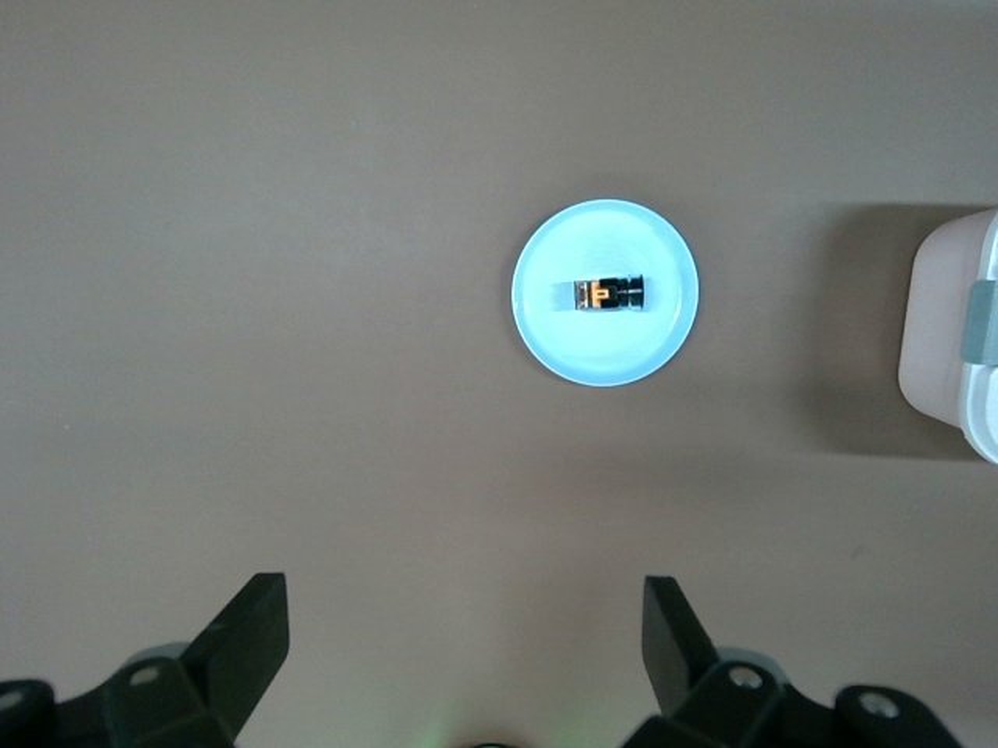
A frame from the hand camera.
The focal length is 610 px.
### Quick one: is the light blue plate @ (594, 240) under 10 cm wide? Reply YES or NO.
NO.

